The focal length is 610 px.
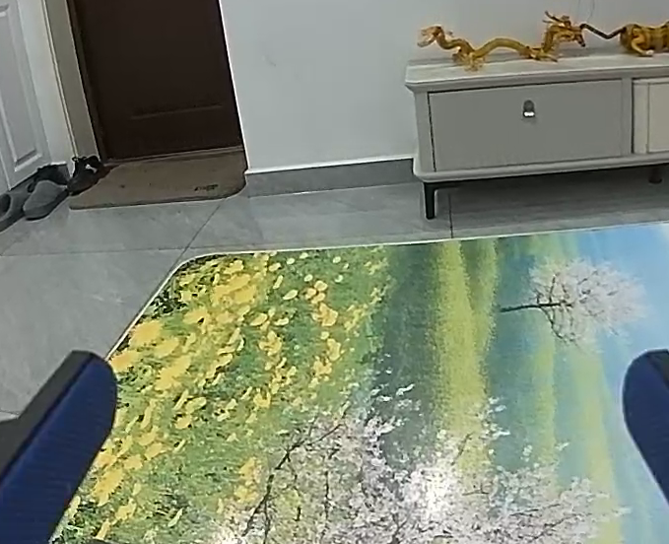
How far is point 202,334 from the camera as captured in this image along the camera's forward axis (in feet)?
1.70

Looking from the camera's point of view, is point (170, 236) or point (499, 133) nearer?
point (499, 133)

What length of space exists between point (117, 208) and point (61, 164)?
2.184 feet

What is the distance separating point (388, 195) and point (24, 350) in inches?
47.69

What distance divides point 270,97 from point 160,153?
1033 mm

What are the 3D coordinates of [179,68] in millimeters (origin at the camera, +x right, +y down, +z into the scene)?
(-713, -901, 2571)

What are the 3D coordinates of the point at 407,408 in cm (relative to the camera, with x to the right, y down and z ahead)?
(4.8, 9.3, 40.0)

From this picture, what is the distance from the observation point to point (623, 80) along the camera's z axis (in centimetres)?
146.8

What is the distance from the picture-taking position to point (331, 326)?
501 mm

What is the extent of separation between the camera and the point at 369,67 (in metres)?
1.86

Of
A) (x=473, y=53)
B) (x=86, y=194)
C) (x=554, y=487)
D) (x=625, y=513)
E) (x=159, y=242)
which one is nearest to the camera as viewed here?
(x=625, y=513)

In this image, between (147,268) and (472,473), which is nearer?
(472,473)

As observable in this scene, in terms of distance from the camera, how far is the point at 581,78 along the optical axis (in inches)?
58.37

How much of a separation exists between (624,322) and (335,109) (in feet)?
5.38

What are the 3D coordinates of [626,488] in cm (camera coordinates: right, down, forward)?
(16.0, 12.8, 29.9)

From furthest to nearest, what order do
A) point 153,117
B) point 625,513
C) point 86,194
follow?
point 153,117 > point 86,194 > point 625,513

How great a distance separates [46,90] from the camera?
2511 mm

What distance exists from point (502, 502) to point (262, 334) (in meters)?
0.26

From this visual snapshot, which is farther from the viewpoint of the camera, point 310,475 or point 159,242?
point 159,242

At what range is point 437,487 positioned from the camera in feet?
1.09

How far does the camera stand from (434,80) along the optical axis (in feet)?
5.06

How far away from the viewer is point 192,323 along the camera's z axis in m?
0.54

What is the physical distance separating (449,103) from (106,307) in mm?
1090
